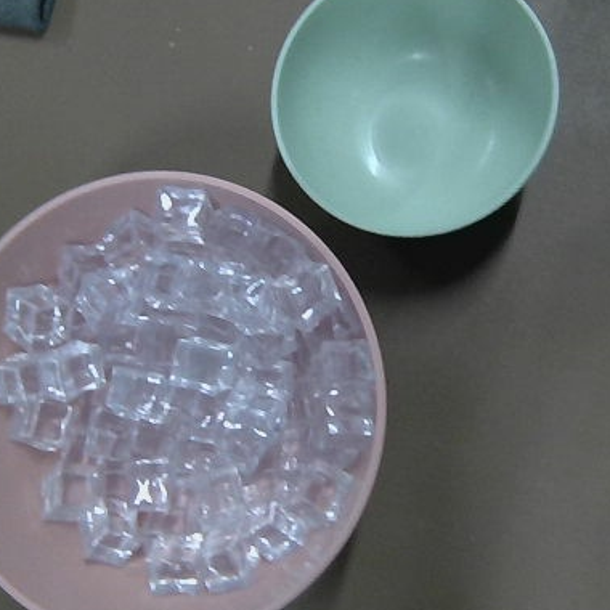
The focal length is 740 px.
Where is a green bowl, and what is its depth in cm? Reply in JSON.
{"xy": [416, 73], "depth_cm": 40.2}
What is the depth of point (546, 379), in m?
0.388
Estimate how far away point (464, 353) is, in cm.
39.4
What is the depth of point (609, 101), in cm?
39.6
